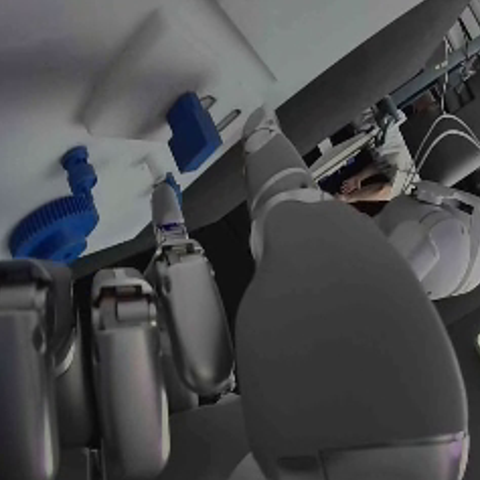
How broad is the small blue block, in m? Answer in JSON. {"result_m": 0.021}
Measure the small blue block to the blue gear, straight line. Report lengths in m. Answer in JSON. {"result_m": 0.087}
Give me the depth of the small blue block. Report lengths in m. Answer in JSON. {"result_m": 0.116}
